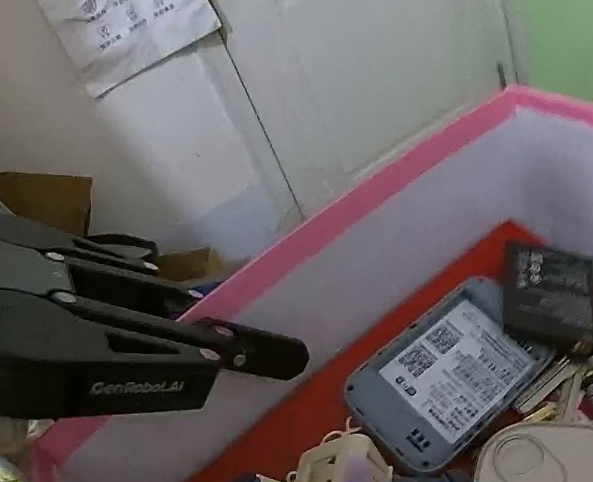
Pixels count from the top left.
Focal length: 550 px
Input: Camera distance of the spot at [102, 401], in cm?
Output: 14.9 centimeters
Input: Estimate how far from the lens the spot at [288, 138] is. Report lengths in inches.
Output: 49.7 inches
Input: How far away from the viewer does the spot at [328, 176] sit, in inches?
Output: 53.4 inches
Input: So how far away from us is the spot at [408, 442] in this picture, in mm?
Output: 218 millimeters
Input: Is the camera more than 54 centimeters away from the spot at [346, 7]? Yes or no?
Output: Yes
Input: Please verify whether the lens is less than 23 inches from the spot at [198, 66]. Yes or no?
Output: No
